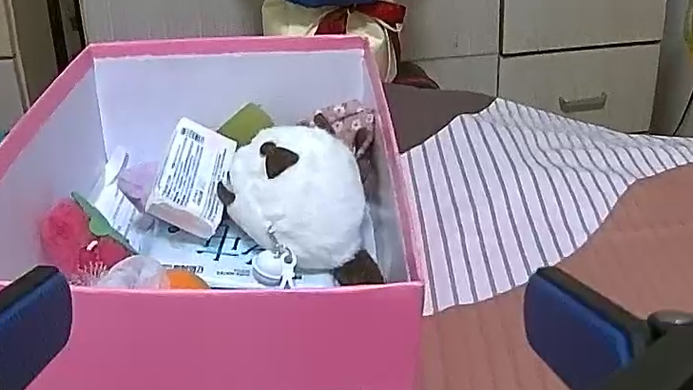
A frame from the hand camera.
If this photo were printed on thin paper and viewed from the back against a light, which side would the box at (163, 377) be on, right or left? Right
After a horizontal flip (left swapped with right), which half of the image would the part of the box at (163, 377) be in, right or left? Right
